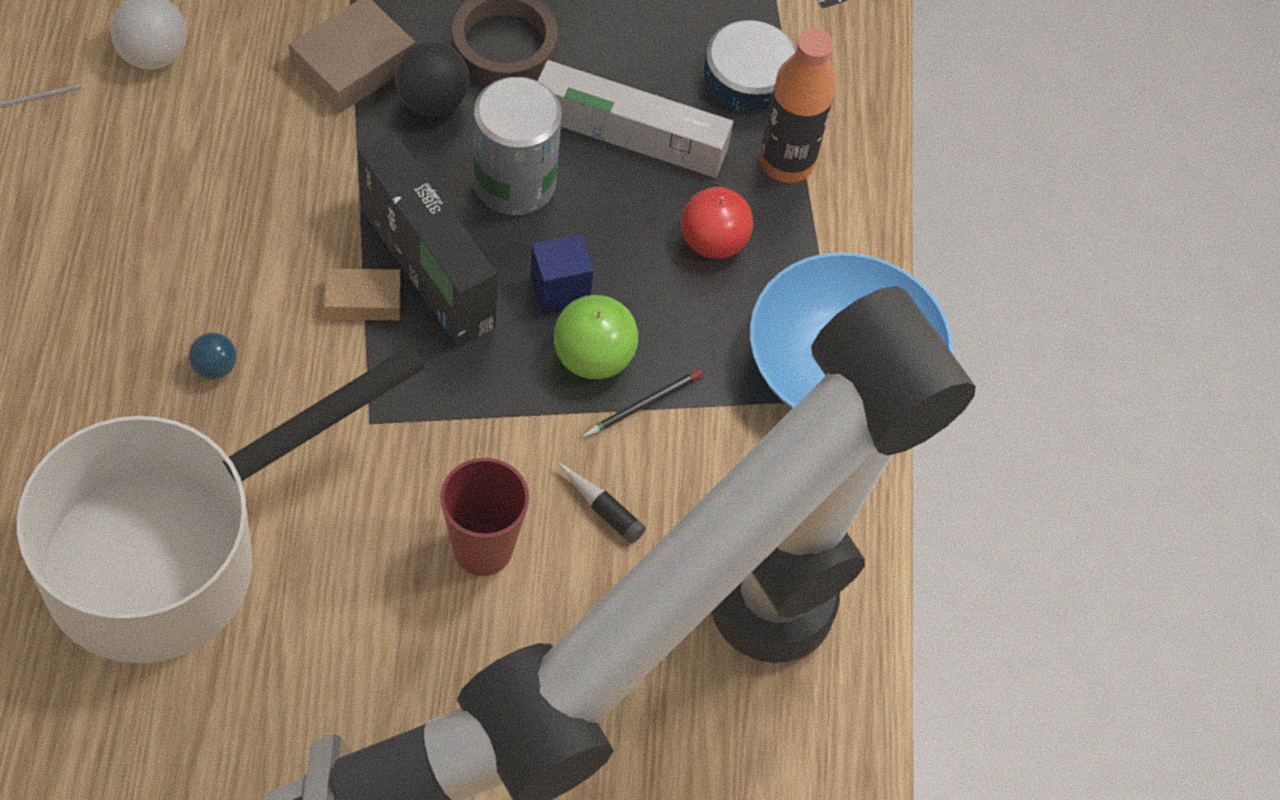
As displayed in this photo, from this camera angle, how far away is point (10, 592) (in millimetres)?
1654

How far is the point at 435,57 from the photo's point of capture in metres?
1.858

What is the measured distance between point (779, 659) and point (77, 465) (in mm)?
574

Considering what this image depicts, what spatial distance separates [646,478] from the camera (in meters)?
1.748

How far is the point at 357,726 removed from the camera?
1.624m

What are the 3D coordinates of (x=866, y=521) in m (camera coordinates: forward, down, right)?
(1.745, 0.101, 0.188)

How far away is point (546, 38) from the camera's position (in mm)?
1933

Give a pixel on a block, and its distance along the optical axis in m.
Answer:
(560,272), 1.775 m

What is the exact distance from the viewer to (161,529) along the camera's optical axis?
168.6 cm

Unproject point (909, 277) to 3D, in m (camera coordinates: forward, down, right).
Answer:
(1.806, -0.105, 0.232)

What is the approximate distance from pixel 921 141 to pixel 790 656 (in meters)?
1.182

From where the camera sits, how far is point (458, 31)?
1928 mm

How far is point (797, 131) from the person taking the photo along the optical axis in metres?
1.838

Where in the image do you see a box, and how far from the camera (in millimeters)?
(350, 54), 1895 millimeters

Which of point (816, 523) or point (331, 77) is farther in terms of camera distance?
point (331, 77)

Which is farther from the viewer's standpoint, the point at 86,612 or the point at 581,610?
the point at 581,610

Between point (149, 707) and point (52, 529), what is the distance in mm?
169

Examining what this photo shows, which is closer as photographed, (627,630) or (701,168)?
(627,630)

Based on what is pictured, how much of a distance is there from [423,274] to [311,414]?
203 mm
